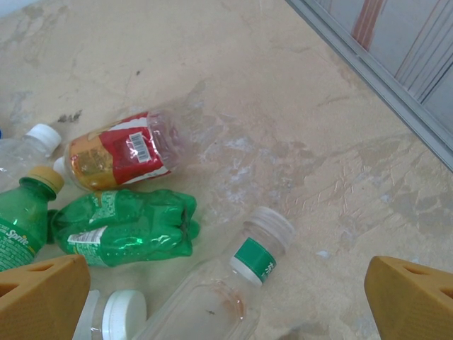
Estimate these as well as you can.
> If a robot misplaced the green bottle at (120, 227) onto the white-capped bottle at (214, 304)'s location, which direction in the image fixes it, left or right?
left
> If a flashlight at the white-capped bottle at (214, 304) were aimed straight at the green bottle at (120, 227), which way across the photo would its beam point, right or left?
left
